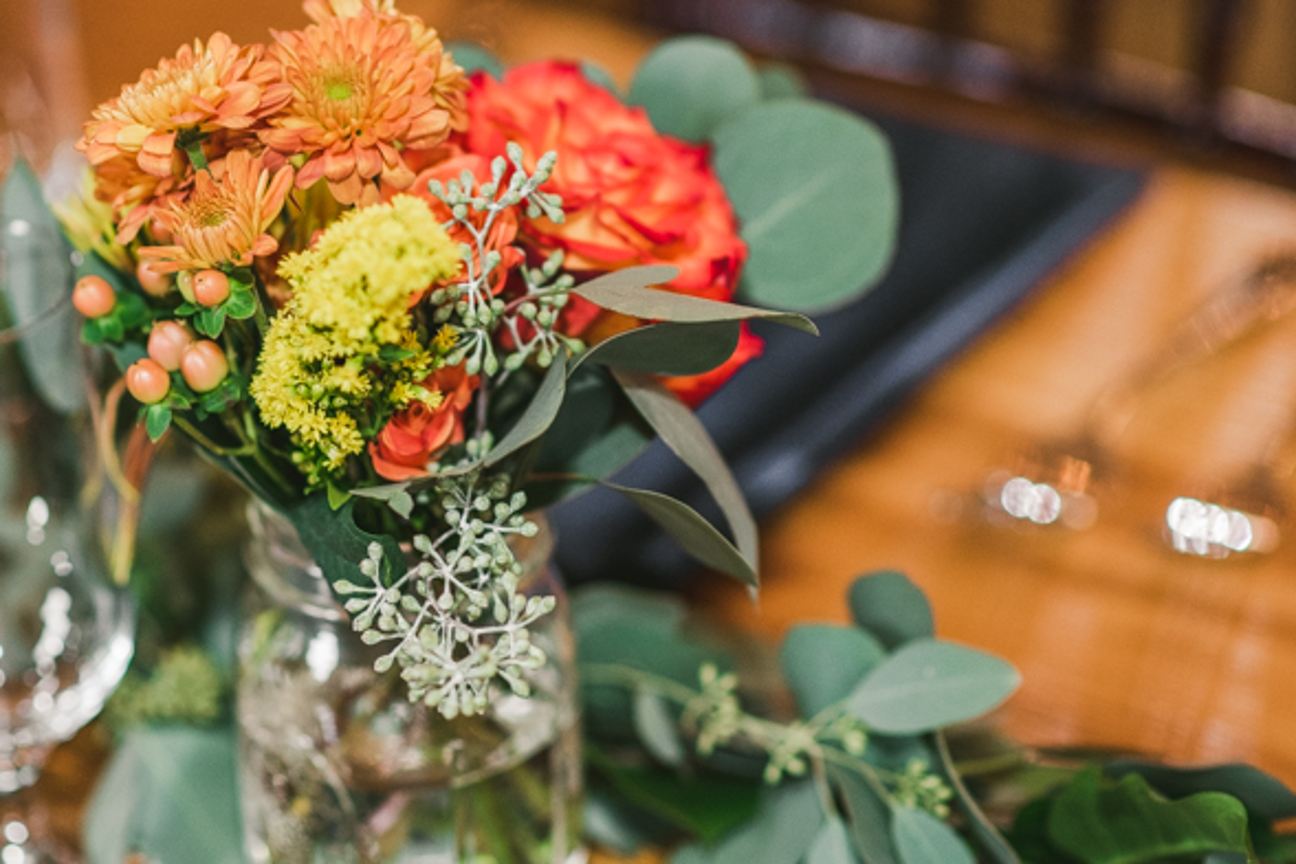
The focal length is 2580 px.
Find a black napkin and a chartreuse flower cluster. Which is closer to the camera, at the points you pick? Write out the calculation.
Black napkin: at (865, 341), depth: about 83.6 cm
Chartreuse flower cluster: at (350, 333), depth: about 51.6 cm
Comparison: 51.6 < 83.6
Answer: chartreuse flower cluster
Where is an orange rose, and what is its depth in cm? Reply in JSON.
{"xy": [614, 194], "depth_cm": 56.6}
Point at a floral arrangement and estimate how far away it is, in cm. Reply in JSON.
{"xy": [456, 295], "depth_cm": 53.7}
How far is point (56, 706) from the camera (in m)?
0.646
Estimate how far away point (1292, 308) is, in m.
0.877
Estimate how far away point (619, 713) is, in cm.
68.2
